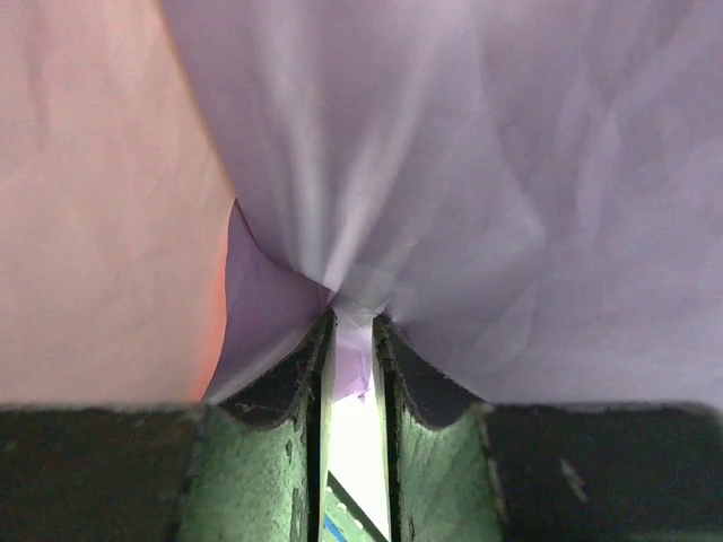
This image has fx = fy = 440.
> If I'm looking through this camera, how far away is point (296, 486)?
60mm
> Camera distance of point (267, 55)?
115mm
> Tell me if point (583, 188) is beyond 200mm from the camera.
no
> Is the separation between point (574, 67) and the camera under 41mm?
no
